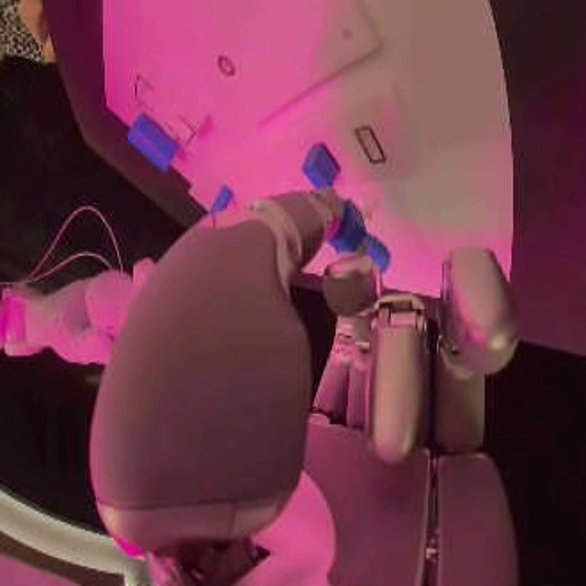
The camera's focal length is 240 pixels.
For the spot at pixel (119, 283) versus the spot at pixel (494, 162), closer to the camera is the spot at pixel (494, 162).
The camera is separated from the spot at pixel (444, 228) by 15.1 cm.
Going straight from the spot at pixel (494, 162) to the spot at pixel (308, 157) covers 11.5 cm.
